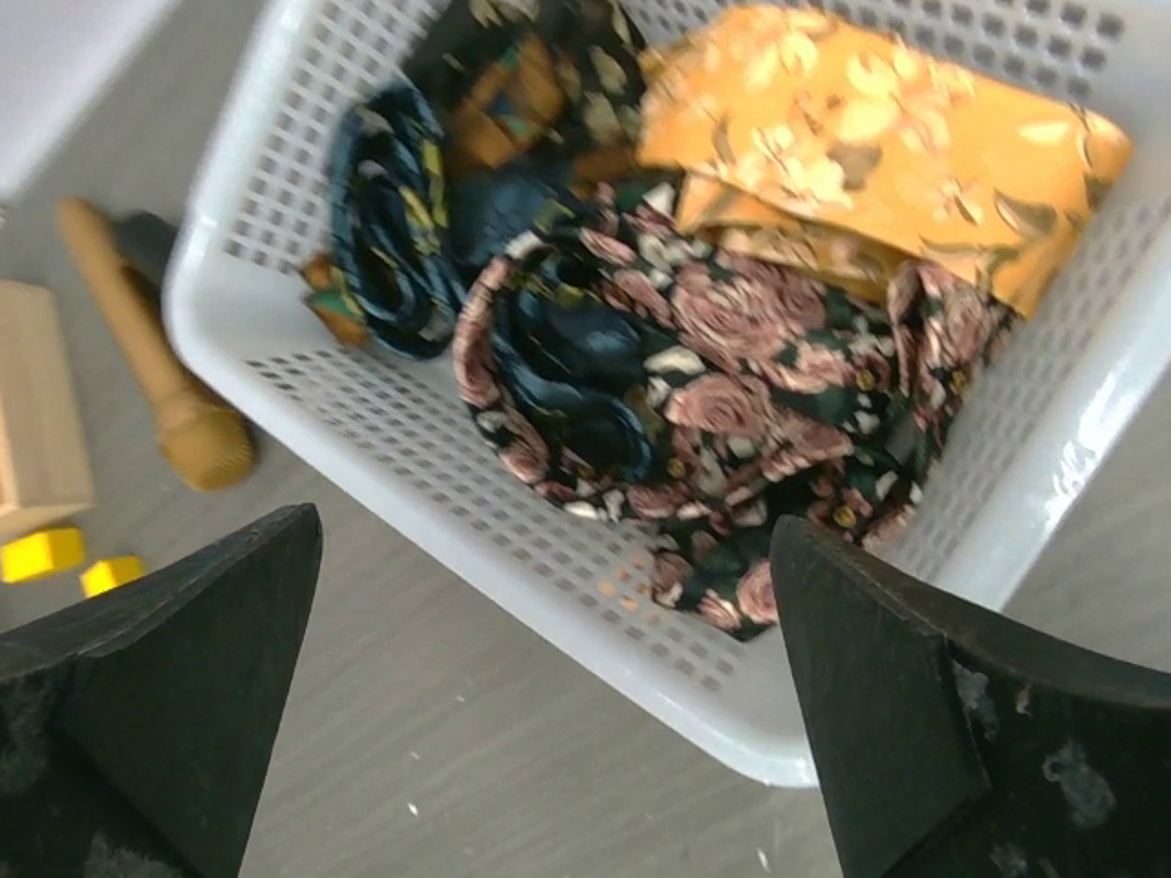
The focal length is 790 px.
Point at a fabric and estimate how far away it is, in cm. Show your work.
Location: (703, 397)
Edges: (489, 265), (918, 499)
Apparent size = √((918 - 489)² + (499 - 265)²) = 489 px
Actual size ≈ 17.5 cm
Depth = focal length · actual size / apparent size = 790 · 17.5 / 489 = 28.3 cm
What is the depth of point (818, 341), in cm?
26.6
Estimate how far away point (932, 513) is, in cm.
27.6
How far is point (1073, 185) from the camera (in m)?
0.25
